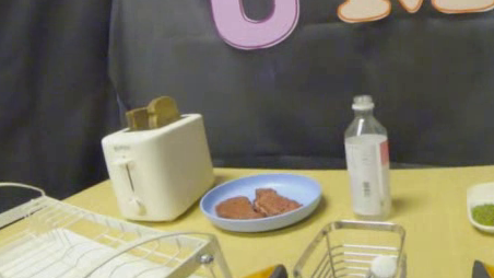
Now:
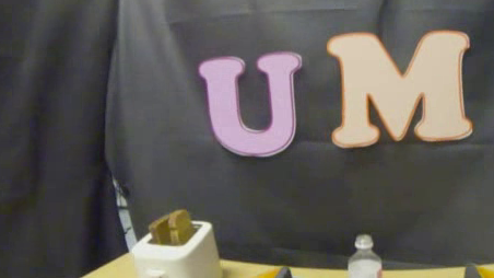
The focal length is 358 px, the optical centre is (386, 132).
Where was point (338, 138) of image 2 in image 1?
[344, 13]
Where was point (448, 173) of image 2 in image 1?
[474, 53]
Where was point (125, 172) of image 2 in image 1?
[127, 86]
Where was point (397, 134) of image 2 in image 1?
[411, 5]
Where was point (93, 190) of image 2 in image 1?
[94, 109]
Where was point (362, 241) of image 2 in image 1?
[360, 101]
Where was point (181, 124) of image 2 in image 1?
[184, 26]
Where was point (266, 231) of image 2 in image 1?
[273, 135]
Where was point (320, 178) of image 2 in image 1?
[328, 66]
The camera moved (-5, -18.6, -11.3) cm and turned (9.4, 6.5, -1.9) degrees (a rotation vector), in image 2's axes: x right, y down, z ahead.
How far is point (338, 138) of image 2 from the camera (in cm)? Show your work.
Match in image 1: (344, 13)
Lens distortion: too large to triangulate
Depth ≈ 90.2 cm
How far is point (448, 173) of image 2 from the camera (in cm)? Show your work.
Match in image 1: (474, 53)
Lens distortion: too large to triangulate
Depth ≈ 88.3 cm
